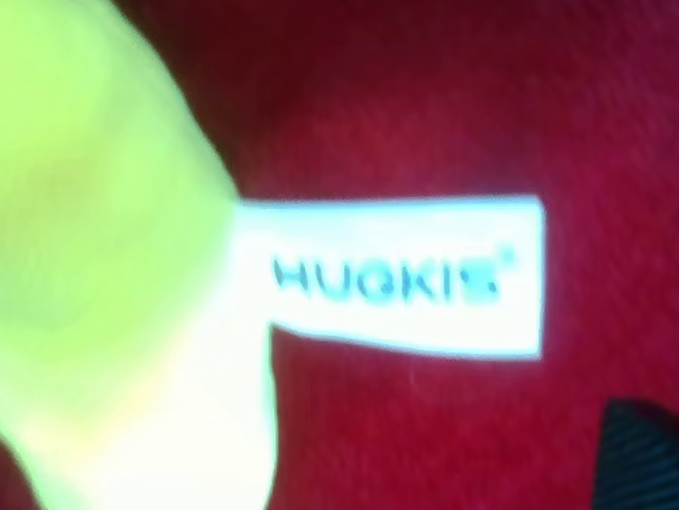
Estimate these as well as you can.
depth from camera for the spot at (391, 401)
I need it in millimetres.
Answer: 167
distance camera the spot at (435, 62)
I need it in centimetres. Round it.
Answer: 14
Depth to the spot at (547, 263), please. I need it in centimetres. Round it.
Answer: 16
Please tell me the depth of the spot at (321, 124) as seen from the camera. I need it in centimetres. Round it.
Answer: 14
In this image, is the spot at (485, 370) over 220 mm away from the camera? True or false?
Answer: false
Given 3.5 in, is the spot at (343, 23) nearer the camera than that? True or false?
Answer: false
